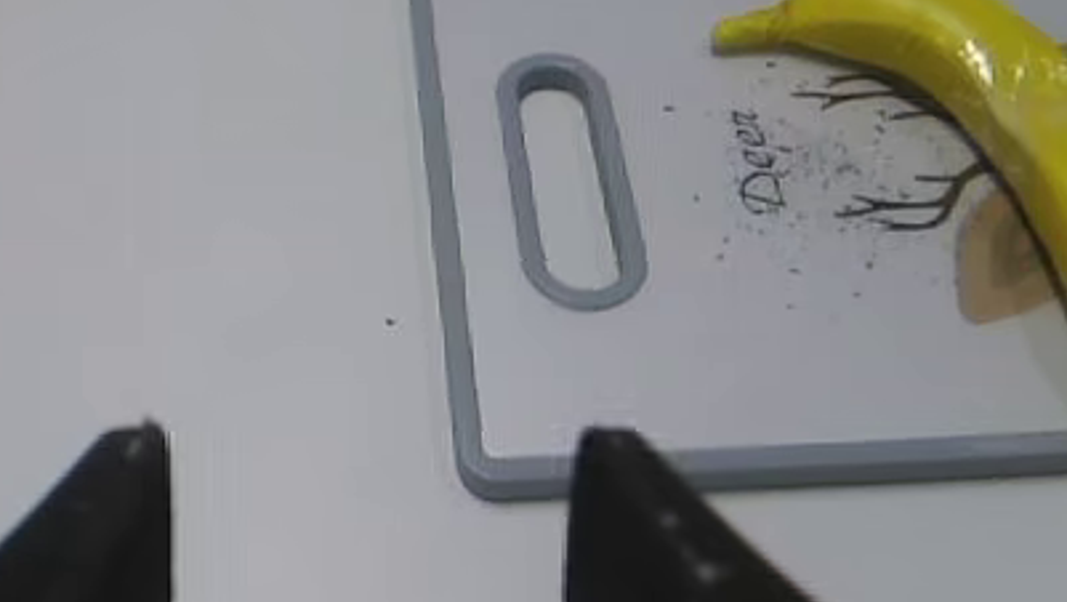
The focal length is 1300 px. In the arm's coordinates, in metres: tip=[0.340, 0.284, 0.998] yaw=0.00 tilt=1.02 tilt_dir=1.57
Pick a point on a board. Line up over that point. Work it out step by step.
Board: pixel (458, 355)
Where the gripper would land: below the image
Offset right in the image ≈ 0.033 m
Offset up in the image ≈ 0.158 m
Image right, in the arm's axes = (cos(yaw), sin(yaw)) = (cos(0.00), sin(0.00)) = (1.000, 0.000)
Image up, in the arm's axes = (-sin(yaw), cos(yaw)) = (0.000, 1.000)
Move = offset right × image right + offset up × image up = 0.033 × (1.000, 0.000) + 0.158 × (0.000, 1.000) = (0.033, 0.158) m
Target = tip + move = (0.340, 0.284) + (0.033, 0.158) = (0.373, 0.442) m
Distance to move = √(0.033² + 0.158²) = 0.161 m
Lined up already (within 0.02 m)? 0.161 ≥ 0.02, so no
